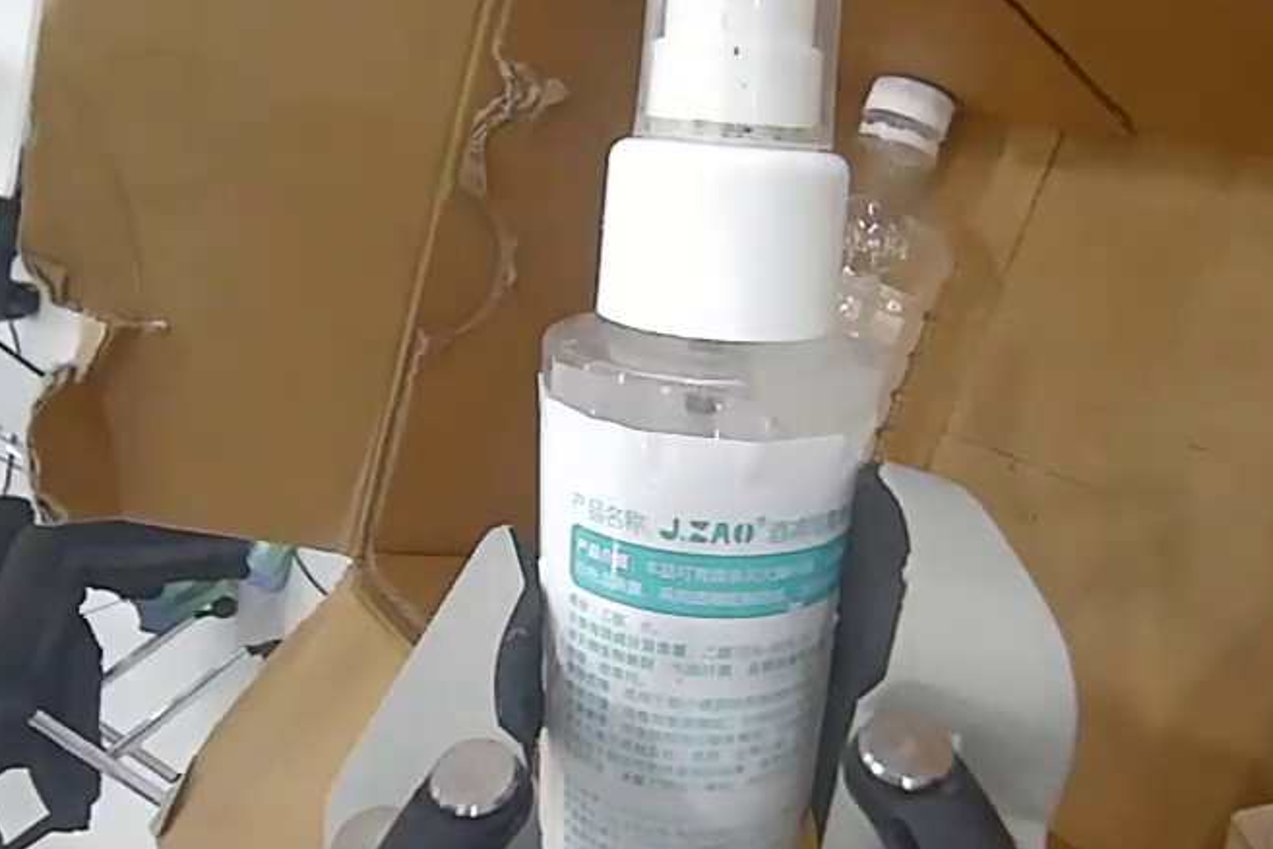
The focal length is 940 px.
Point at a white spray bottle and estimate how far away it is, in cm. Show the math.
Position in the image: (706, 499)
Opposite edges: (537, 416), (878, 416)
Span in pixels = 878 - 537 = 341 px
Actual span ~ 3.9 cm
Distance = focal length * actual span / span in pixels = 940 * 3.9 / 341 = 10.8 cm
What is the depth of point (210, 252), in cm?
29.3
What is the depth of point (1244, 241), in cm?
27.2
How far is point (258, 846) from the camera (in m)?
0.29
